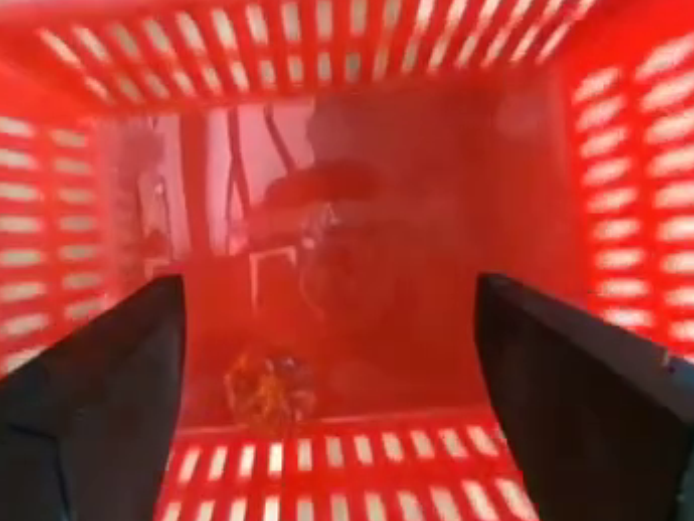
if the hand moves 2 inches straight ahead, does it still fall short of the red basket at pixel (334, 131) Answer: Yes
